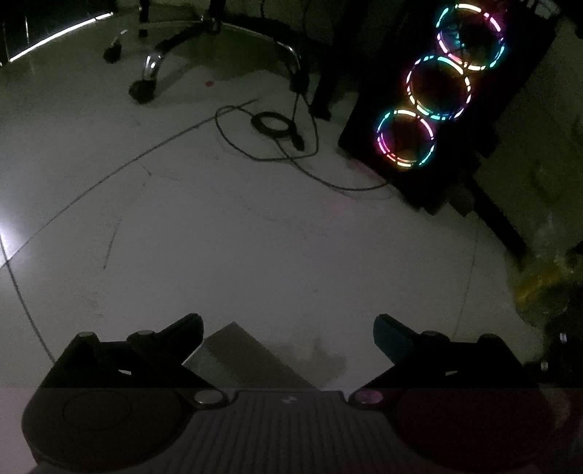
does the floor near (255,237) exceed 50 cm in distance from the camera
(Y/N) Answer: N.
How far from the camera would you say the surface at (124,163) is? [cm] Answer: 38.9 cm.
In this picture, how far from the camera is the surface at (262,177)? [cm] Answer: 44.5 cm.
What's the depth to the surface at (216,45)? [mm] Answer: 697 mm.
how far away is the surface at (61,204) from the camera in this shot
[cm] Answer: 32.1 cm.
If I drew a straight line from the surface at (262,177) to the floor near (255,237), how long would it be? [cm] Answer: 12.1 cm.
